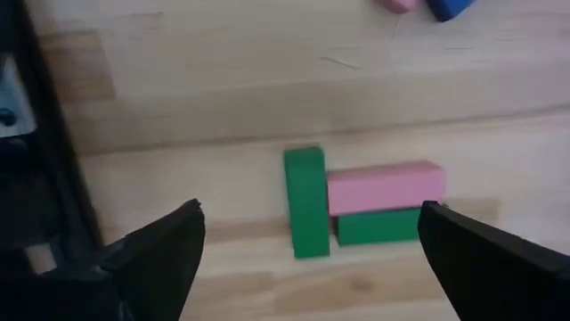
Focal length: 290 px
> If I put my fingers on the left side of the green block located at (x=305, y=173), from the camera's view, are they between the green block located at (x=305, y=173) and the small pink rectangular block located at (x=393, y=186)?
No.
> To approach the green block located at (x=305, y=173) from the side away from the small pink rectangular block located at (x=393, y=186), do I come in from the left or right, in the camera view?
Left.
